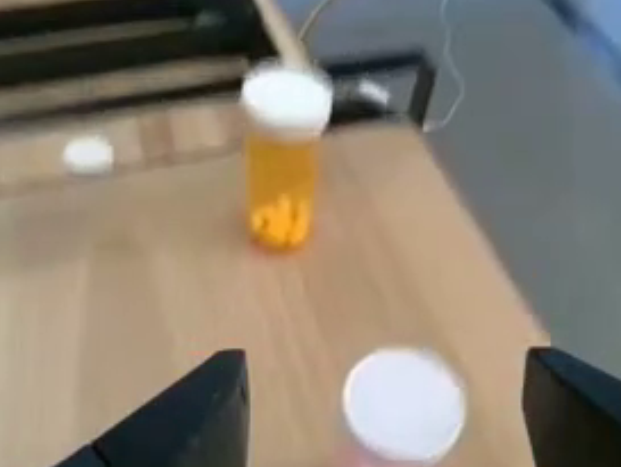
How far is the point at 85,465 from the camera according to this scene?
70mm

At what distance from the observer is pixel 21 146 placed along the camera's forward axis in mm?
481

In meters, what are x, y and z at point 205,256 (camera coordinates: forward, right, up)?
(0.252, -0.035, -0.008)

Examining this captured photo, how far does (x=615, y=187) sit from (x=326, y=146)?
1587 mm

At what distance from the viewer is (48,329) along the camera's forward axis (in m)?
0.23

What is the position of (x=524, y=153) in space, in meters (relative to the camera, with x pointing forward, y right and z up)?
(1.766, 0.516, 0.191)

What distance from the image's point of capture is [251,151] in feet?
0.74

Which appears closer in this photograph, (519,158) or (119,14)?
(119,14)

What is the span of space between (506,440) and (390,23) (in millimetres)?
1980

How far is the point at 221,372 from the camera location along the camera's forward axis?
3.80 inches

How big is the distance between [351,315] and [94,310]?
82 mm

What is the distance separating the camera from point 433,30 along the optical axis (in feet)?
6.79

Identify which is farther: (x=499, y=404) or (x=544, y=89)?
(x=544, y=89)

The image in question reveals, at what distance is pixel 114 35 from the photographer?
0.54 metres

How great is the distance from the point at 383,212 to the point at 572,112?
1761mm

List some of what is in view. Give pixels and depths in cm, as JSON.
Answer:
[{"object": "pink bottle", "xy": [381, 443], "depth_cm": 14.8}, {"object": "orange bottle", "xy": [283, 158], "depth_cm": 22.3}]

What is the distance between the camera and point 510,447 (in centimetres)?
21.4

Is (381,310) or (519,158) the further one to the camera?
(519,158)
